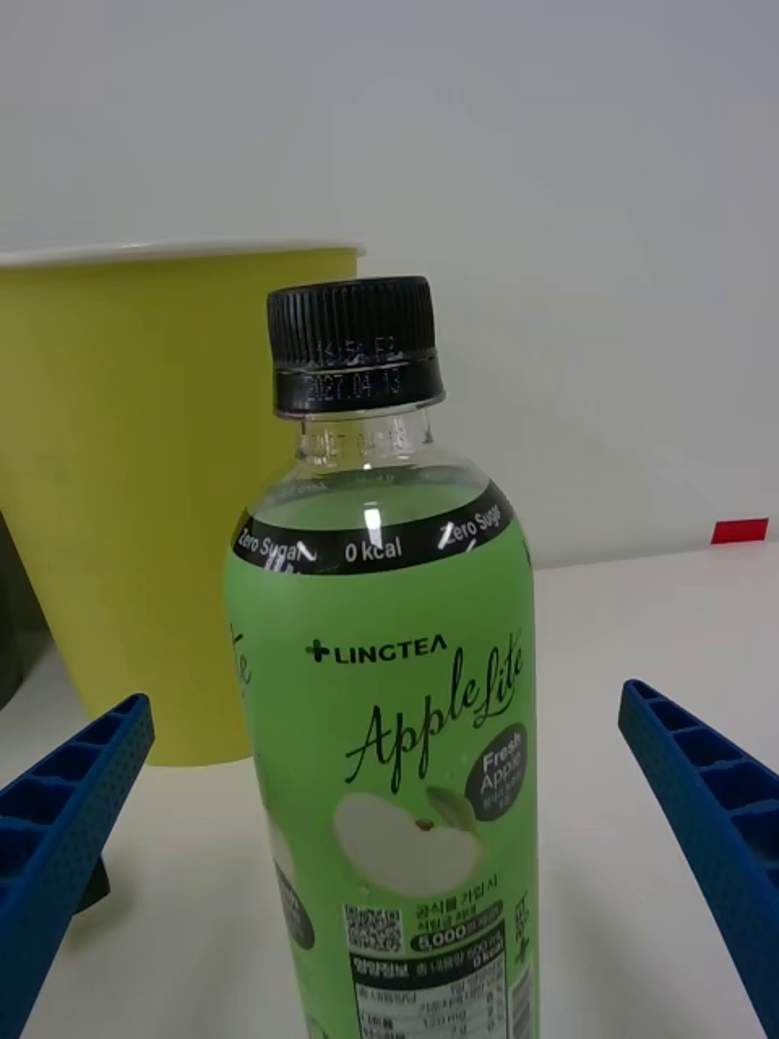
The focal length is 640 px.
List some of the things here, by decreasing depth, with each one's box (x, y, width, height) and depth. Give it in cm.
- red tape piece: [711, 518, 58, 27]; 50.0 cm
- yellow paper cup: [0, 242, 360, 523]; 24.0 cm
- black plastic part: [76, 857, 34, 57]; 21.0 cm
- black plastic part: [268, 276, 175, 141]; 10.4 cm
- green plastic bottle: [226, 278, 313, 761]; 10.3 cm

